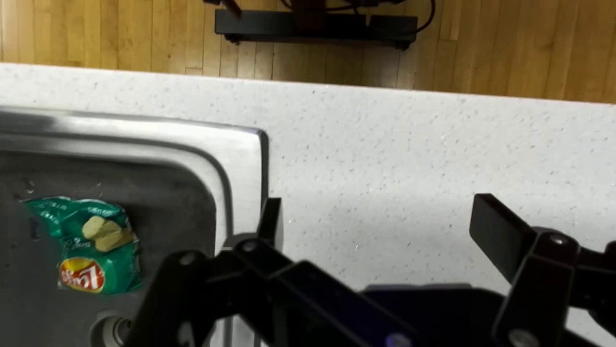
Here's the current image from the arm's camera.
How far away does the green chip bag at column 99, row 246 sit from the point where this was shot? roughly 43.1 cm
